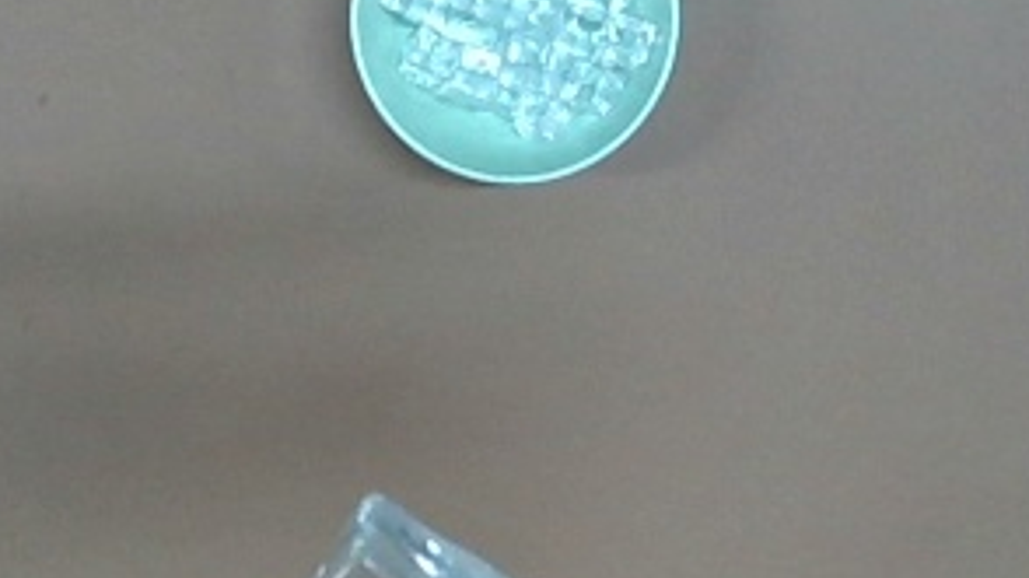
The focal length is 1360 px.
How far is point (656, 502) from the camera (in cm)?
63.9
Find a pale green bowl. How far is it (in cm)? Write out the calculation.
Pixel: (449, 134)
Endpoints: (351, 19), (677, 19)
Size in pixels = 677 - 351 = 326 px
Physical size ≈ 13.6 cm
Depth = focal length · physical size / size in pixels = 1360 · 13.6 / 326 = 56.7 cm
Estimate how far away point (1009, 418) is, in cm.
62.5
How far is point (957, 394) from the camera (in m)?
0.625
